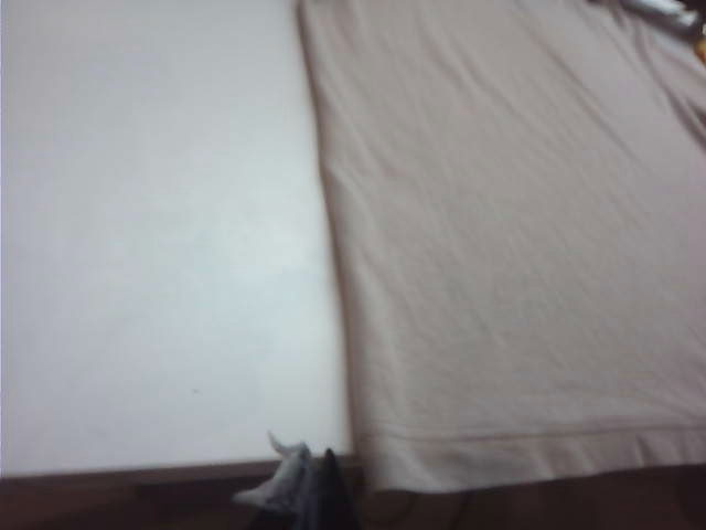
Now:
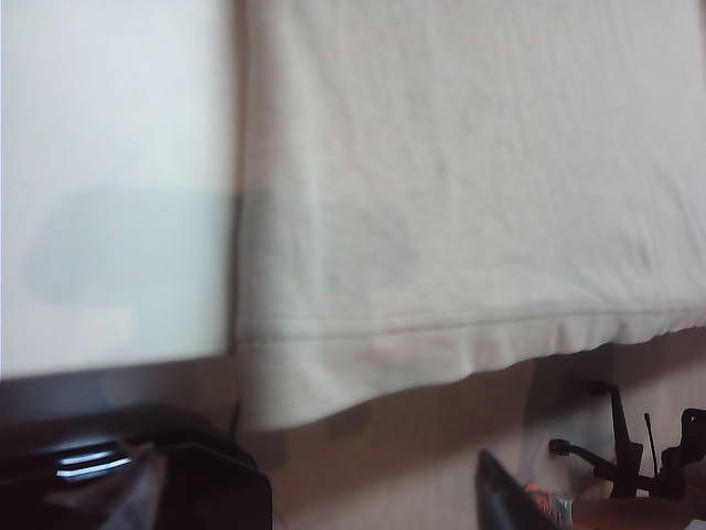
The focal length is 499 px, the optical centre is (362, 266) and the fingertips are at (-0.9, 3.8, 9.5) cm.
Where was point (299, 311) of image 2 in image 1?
[391, 419]
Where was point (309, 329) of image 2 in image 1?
[400, 432]
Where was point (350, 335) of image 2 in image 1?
[433, 439]
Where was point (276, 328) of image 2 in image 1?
[376, 427]
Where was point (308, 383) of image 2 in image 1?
[405, 466]
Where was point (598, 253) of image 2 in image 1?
[667, 377]
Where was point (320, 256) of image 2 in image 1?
[402, 389]
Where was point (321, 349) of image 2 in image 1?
[412, 446]
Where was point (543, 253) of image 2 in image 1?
[600, 380]
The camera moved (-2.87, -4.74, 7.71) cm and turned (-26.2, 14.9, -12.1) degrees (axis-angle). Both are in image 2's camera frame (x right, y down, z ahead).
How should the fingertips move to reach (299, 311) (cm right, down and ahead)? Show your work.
Same point in image 1: (391, 419)
Lens distortion: small
Without the rotation = (391, 419) rotated by (26.2, -14.9, 12.1) degrees = (251, 175)
Parallax in y = 175 - 311 = -136 px
Pixels from centre = 175 - 266 = -91 px
Depth = (focal length * move down - pixels from centre * move ahead) / parallax = (499 * (-4.74) - (-91) * 7.71) / (-136) = (-2365.26 - (-701.61)) / (-136) = -1663.65 / (-136) = 12.2 cm
Right of the camera = (x - centre x) * depth / focal length = (299 - 362) * 12.2 / 499 = -1.5 cm
Down from the camera = (y - centre y) * depth / focal length = (311 - 266) * 12.2 / 499 = 1.1 cm
Offset = (right, down, depth) - fingertips = (-1.5, 1.1, 12.2) - (-0.9, 3.8, 9.5) = (-0.6, -2.7, 2.7) cm
Between the fingers? no
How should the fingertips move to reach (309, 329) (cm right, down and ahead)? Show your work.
Same point in image 1: (400, 432)
Lens distortion: small
Without the rotation = (400, 432) rotated by (26.2, -14.9, 12.1) degrees = (258, 189)
Parallax in y = 189 - 329 = -140 px
Pixels from centre = 189 - 266 = -77 px
Depth = (focal length * move down - pixels from centre * move ahead) / parallax = (499 * (-4.74) - (-77) * 7.71) / (-140) = (-2365.26 - (-593.67)) / (-140) = -1771.59 / (-140) = 12.7 cm
Right of the camera = (x - centre x) * depth / focal length = (309 - 362) * 12.7 / 499 = -1.3 cm
Down from the camera = (y - centre y) * depth / focal length = (329 - 266) * 12.7 / 499 = 1.6 cm
Offset = (right, down, depth) - fingertips = (-1.3, 1.6, 12.7) - (-0.9, 3.8, 9.5) = (-0.4, -2.2, 3.2) cm
Between the fingers? no
